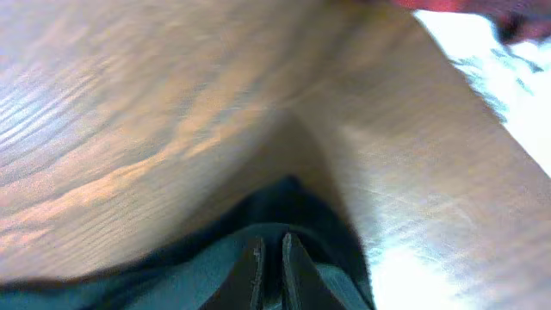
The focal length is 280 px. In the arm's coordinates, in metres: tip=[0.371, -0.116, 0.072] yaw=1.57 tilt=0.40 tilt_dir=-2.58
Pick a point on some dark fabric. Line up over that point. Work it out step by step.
Dark fabric: pixel (276, 211)
Spot straight below the gripper: (302, 197)
Offset right in the picture: about -0.017 m
Offset up in the picture: about -0.010 m
Picture right, in the arm's axes = (cos(yaw), sin(yaw)) = (cos(1.57), sin(1.57)) = (0.001, 1.000)
Picture up, in the arm's axes = (-sin(yaw), cos(yaw)) = (-1.000, 0.001)
Move = offset right * picture right + offset up * picture up = -0.017 * (0.001, 1.000) + (-0.010) * (-1.000, 0.001) = (0.010, -0.017) m
Target = tip + move = (0.371, -0.116) + (0.010, -0.017) = (0.381, -0.133) m
Length of the move = sqrt(0.010^2 + (-0.017)^2) = 0.01972 m
Lined up already (within 0.02 m)? 0.01972 < 0.02, so yes
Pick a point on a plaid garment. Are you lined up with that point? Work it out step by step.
Plaid garment: pixel (521, 16)
Spot straight below the gripper: (302, 197)
Offset right in the picture: about 0.092 m
Offset up in the picture: about 0.089 m
Picture right, in the arm's axes = (cos(yaw), sin(yaw)) = (cos(1.57), sin(1.57)) = (0.001, 1.000)
Picture up, in the arm's axes = (-sin(yaw), cos(yaw)) = (-1.000, 0.001)
Move = offset right * picture right + offset up * picture up = 0.092 * (0.001, 1.000) + 0.089 * (-1.000, 0.001) = (-0.089, 0.092) m
Target = tip + move = (0.371, -0.116) + (-0.089, 0.092) = (0.282, -0.024) m
Length of the move = sqrt((-0.089)^2 + 0.092^2) = 0.128 m
Lined up (within 0.02 m)? 0.128 >= 0.02, so no
